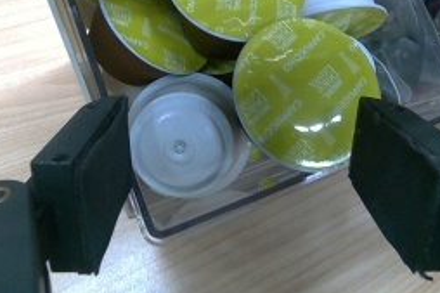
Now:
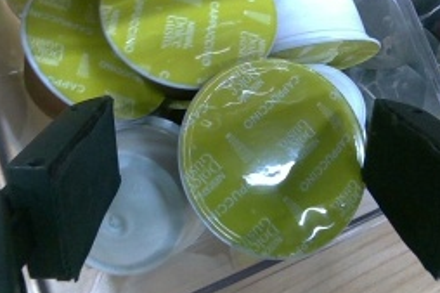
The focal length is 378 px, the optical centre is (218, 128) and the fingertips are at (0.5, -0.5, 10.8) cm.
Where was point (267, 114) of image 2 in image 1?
[301, 60]
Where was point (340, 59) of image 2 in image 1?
[353, 28]
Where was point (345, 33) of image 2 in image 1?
[359, 2]
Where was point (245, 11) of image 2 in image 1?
out of view
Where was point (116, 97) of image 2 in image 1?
[172, 55]
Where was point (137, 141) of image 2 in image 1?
[191, 89]
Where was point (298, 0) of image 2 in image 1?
out of view
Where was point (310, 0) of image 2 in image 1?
out of view
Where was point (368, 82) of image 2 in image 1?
[375, 50]
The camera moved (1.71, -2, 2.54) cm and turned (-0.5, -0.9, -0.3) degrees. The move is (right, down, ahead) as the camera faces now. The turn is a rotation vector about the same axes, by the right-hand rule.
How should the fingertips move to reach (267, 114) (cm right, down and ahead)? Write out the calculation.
Same point in image 1: (301, 60)
Lens distortion: small
With the camera's turn undone = (301, 60) rotated by (0.5, 0.9, 0.3) degrees = (308, 57)
Shift in y = 57 - 114 = -57 px
Pixels from centre = 57 - 128 = -71 px
Depth = (focal length * move down - pixels from centre * move ahead) / shift = (378 * (-2) - (-71) * 2.54) / (-57) = (-756 - (-180.34)) / (-57) = -575.66 / (-57) = 10.1 cm
Right of the camera = (x - centre x) * depth / focal length = (267 - 218) * 10.1 / 378 = 1.3 cm
Down from the camera = (y - centre y) * depth / focal length = (114 - 128) * 10.1 / 378 = -0.4 cm
Offset = (right, down, depth) - fingertips = (1.3, -0.4, 10.1) - (0.5, -0.5, 10.8) = (0.8, 0.1, -0.7) cm
Would closing now pinch that exact spot? yes
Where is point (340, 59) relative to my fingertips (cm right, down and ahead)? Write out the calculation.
Same point in image 1: (353, 28)
Lens distortion: small
With the camera's turn undone = (353, 28) rotated by (0.5, 0.9, 0.3) degrees = (361, 25)
Shift in y = 25 - 59 = -34 px
Pixels from centre = 25 - 128 = -103 px
Depth = (focal length * move down - pixels from centre * move ahead) / shift = (378 * (-2) - (-103) * 2.54) / (-34) = (-756 - (-261.62)) / (-34) = -494.38 / (-34) = 14.5 cm
Right of the camera = (x - centre x) * depth / focal length = (340 - 218) * 14.5 / 378 = 4.7 cm
Down from the camera = (y - centre y) * depth / focal length = (59 - 128) * 14.5 / 378 = -2.6 cm
Offset = (right, down, depth) - fingertips = (4.7, -2.6, 14.5) - (0.5, -0.5, 10.8) = (4.2, -2.1, 3.7) cm
Would closing now pinch that exact spot? no
